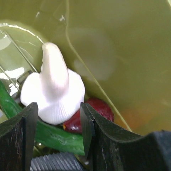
the glossy white toy mushroom near column 55, row 89 forward distance from tips along the tool axis - 0.029 meters
fingertips to the green toy pod near column 6, row 101 along approach axis - 0.013 meters
